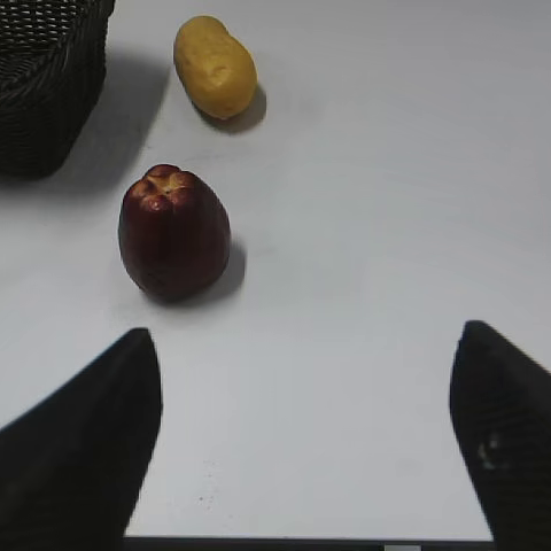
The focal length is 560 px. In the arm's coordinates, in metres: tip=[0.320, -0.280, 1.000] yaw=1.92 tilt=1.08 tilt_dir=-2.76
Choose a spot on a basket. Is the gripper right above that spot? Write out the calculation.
Basket: at (16, 85)
Where the gripper would land: below the picture
Error right in the picture ~ -0.182 m
Error up in the picture ~ 0.246 m
Picture right, in the arm's axes = (cos(yaw), sin(yaw)) = (cos(1.92), sin(1.92)) = (-0.342, 0.940)
Picture up, in the arm's axes = (-sin(yaw), cos(yaw)) = (-0.940, -0.342)
Move = error right * picture right + error up * picture up = -0.182 * (-0.342, 0.940) + 0.246 * (-0.940, -0.342) = (-0.169, -0.255) m
New position = tip + move = (0.320, -0.280) + (-0.169, -0.255) = (0.151, -0.535) m
Length of the move = sqrt((-0.169)**2 + (-0.255)**2) = 0.306 m
Lined up (within 0.02 m)? 0.306 >= 0.02, so no
